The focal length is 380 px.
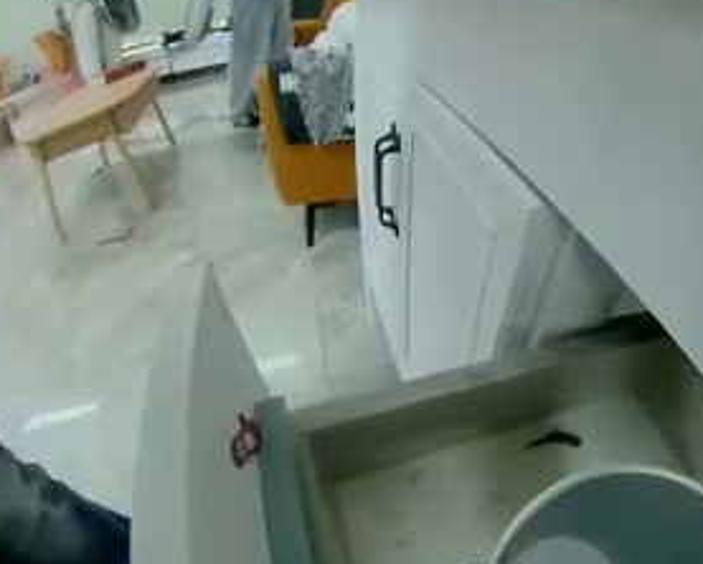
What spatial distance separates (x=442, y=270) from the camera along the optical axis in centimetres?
32.6

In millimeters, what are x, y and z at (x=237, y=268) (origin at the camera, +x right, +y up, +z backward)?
(-367, 50, -1314)

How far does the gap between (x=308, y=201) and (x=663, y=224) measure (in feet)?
3.963

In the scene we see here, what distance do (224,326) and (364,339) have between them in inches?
34.36

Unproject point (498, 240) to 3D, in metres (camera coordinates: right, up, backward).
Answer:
(0.079, 0.026, -0.204)

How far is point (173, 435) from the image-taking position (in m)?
0.097

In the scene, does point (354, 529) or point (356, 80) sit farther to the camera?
point (356, 80)

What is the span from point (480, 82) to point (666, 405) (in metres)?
0.235

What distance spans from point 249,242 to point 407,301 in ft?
3.291

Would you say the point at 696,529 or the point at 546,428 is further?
the point at 546,428

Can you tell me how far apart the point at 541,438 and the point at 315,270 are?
3.557 ft

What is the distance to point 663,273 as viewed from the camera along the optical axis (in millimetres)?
88

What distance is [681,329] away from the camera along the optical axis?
0.081 m

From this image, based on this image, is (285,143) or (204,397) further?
(285,143)

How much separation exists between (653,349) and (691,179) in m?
0.160

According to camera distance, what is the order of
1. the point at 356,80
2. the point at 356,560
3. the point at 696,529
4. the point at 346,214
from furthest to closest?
1. the point at 346,214
2. the point at 356,80
3. the point at 356,560
4. the point at 696,529

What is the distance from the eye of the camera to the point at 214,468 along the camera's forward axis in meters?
0.104

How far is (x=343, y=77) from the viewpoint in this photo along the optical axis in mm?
1027

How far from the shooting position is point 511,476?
18.6 cm

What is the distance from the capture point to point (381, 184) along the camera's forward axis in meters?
0.480

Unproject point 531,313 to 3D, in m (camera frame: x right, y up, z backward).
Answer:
(0.099, -0.015, -0.198)

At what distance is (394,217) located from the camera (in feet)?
1.640

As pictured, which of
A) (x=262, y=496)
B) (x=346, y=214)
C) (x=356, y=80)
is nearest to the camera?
(x=262, y=496)
